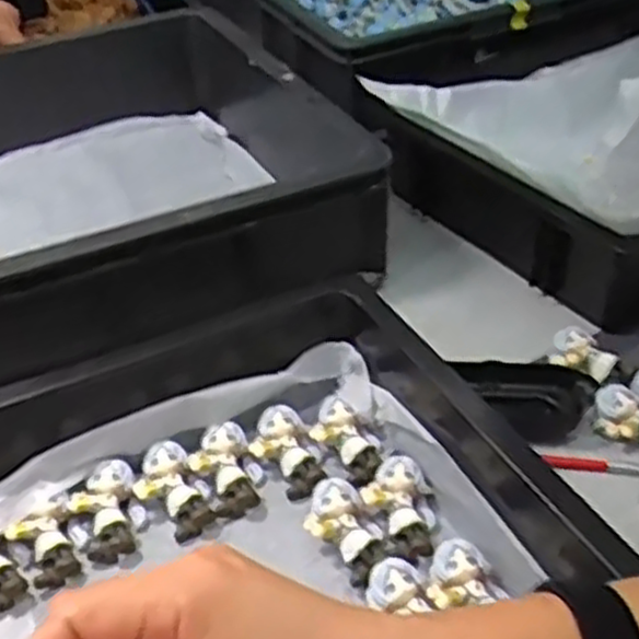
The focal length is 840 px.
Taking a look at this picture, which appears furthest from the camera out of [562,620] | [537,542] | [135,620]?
[537,542]

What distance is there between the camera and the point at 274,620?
0.845 feet

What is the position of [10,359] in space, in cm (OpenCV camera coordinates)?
(-20.5, 2.6, 55.1)

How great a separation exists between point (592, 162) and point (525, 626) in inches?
17.14

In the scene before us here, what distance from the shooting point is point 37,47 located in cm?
77.6

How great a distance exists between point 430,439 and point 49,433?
247 mm

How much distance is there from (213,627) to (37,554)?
0.837 ft

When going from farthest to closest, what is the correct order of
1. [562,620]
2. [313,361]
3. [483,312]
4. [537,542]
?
[483,312], [313,361], [537,542], [562,620]

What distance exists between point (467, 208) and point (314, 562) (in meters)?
0.301

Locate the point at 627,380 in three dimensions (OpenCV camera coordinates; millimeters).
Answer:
(195, 38, 537)

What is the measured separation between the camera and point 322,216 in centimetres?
58.8

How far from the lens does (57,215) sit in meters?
0.733

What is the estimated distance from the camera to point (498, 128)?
71.3 centimetres

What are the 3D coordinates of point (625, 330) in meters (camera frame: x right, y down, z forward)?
(0.207, 0.007, 0.573)

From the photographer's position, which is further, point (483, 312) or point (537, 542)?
point (483, 312)

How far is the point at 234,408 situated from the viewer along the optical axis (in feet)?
1.706

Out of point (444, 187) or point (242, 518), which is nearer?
point (242, 518)

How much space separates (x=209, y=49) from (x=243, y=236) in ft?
1.040

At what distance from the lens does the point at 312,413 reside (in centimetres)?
54.8

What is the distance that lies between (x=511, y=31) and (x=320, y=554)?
523 millimetres

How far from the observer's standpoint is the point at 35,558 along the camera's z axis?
1.540 feet

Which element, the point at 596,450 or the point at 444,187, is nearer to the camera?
the point at 596,450

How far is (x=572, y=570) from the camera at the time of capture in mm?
432
